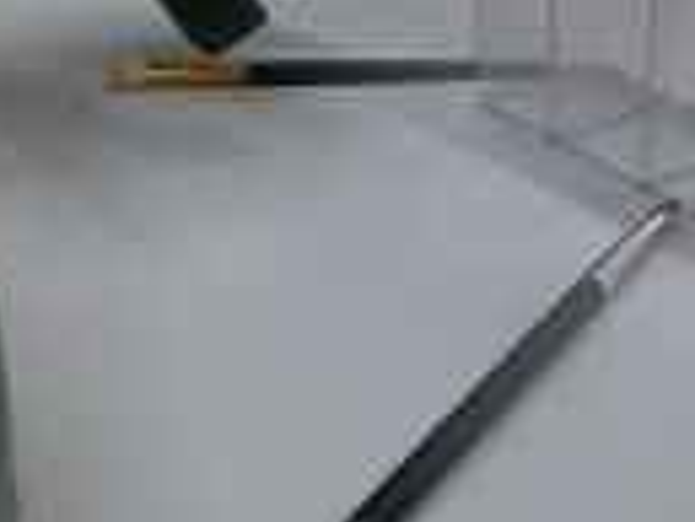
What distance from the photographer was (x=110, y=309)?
0.295 meters

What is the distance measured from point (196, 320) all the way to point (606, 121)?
13.0 centimetres

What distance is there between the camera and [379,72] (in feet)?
1.348

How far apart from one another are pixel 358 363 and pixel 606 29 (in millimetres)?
122

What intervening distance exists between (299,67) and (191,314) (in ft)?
0.500

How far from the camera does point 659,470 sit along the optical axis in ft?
0.736

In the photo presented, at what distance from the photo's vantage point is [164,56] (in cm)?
44.6

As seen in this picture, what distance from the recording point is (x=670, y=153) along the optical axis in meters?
0.310

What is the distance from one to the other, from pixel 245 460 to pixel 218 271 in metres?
0.077

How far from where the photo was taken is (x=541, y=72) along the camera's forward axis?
13.71 inches

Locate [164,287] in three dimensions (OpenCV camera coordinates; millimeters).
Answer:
(-45, 7, 302)

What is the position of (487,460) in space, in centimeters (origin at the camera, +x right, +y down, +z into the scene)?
(2.8, 4.0, 23.3)

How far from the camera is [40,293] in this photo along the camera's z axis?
0.994 ft

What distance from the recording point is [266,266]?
306mm

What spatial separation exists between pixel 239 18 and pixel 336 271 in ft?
0.317

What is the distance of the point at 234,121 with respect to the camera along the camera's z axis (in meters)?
0.392

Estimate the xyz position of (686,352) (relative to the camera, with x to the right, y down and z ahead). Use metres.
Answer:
(0.077, 0.021, 0.258)
